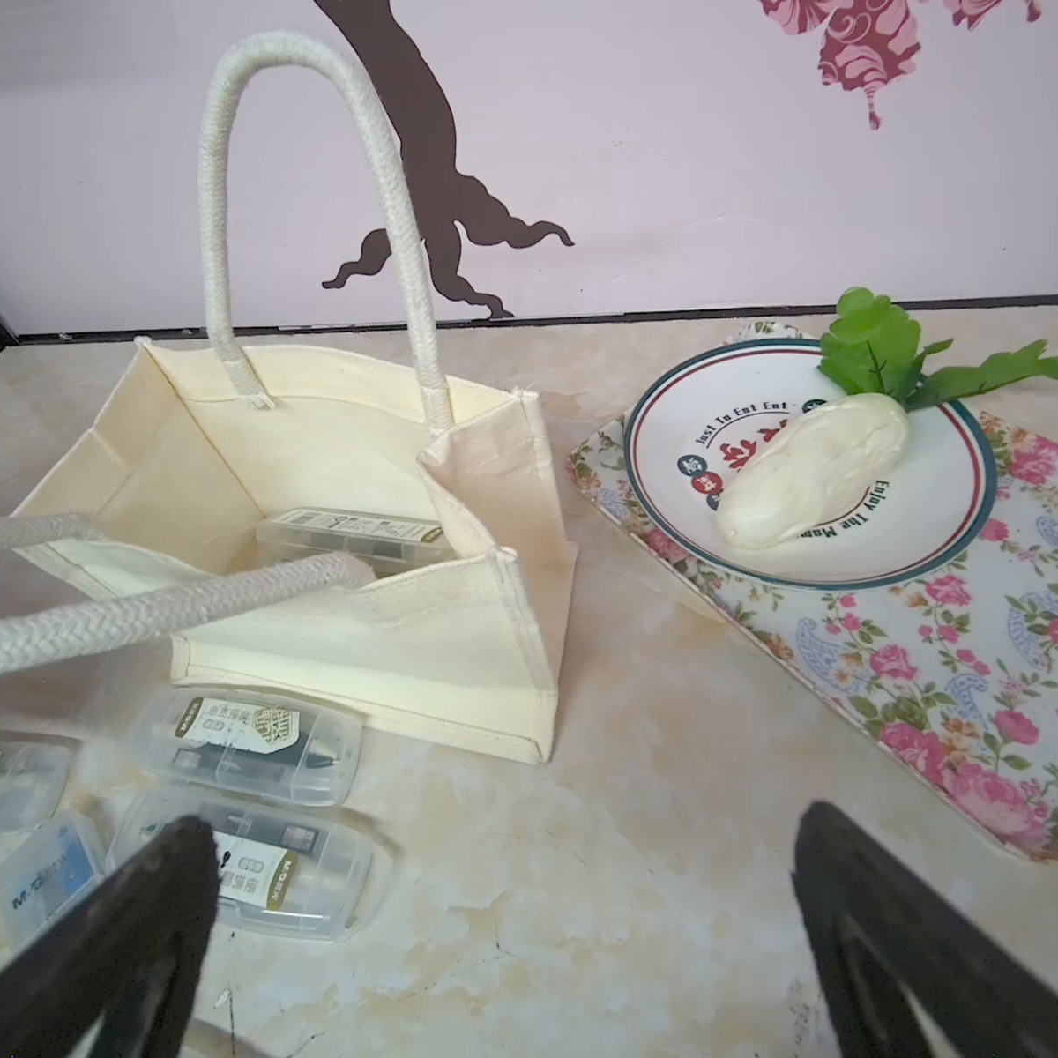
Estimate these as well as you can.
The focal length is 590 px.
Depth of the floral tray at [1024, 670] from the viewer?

around 28.2 centimeters

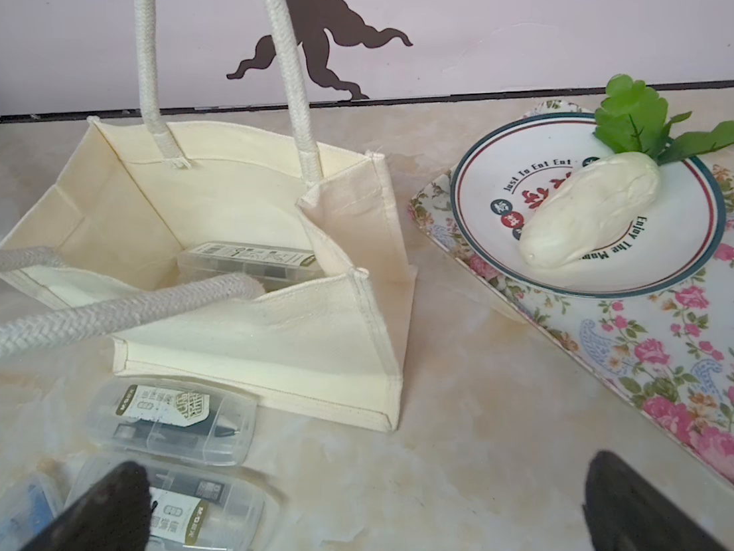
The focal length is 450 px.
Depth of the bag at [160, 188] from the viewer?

around 34.6 centimeters

